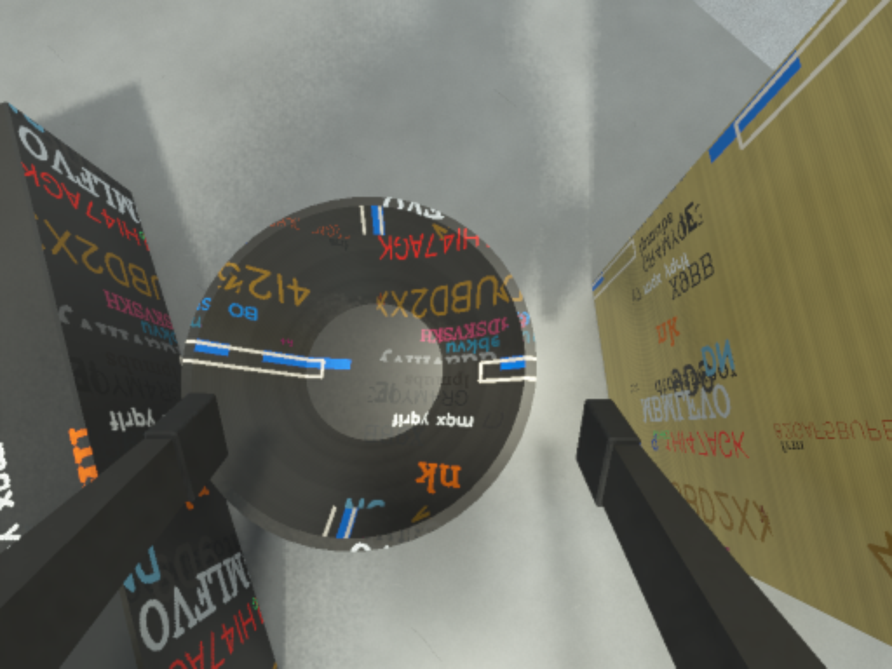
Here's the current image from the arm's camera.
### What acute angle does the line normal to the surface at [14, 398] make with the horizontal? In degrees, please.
90

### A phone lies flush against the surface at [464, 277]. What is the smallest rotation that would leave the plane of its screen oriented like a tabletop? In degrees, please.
45

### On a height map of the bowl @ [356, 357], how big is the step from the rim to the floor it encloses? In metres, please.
0.027

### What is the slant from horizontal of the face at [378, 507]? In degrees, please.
46

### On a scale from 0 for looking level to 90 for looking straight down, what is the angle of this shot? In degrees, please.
77

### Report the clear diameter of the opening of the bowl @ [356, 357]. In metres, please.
0.109

